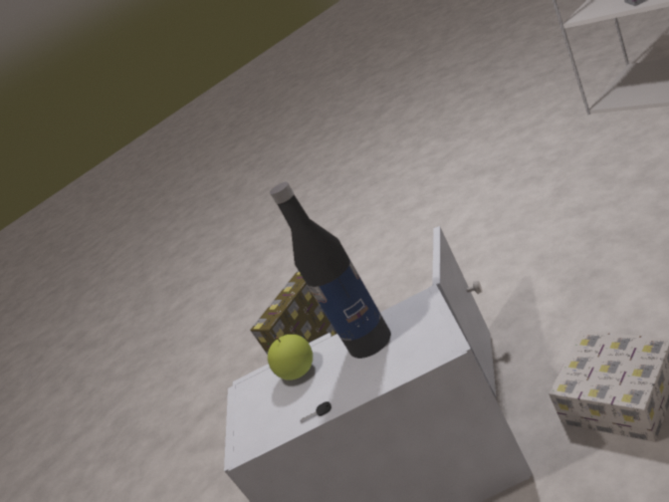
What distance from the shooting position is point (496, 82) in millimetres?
2602

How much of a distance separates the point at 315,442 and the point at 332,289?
22.6 cm

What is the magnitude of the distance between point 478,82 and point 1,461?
2187mm

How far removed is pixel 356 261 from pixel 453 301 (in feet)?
2.594

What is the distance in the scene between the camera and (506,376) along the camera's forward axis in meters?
1.251

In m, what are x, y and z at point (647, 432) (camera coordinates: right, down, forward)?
(0.485, 0.282, 0.979)

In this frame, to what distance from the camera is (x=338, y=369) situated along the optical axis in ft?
3.377

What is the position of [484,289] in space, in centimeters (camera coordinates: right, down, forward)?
(35.4, 9.0, 151.2)

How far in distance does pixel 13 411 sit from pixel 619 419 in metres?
1.924

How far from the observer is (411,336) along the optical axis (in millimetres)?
1009

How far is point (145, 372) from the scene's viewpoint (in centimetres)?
197.5

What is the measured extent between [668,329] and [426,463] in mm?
525

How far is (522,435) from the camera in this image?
1117 millimetres

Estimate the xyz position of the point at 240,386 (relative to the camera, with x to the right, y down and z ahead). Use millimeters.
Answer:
(-160, 233, 1122)

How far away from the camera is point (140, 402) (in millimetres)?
1839

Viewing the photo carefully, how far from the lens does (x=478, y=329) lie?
1.268 meters

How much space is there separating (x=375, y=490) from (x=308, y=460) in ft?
0.421

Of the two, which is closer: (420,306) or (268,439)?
(268,439)

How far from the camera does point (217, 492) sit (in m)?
1.380
